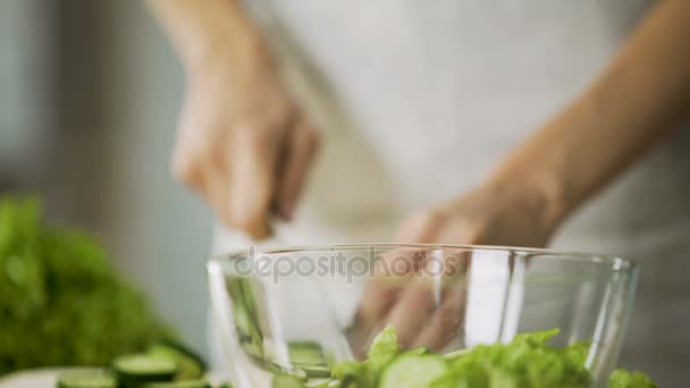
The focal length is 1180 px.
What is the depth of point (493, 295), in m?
0.613
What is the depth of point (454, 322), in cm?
61.3
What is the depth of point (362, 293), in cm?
63.2
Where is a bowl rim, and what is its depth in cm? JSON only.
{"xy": [519, 250], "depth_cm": 61.8}
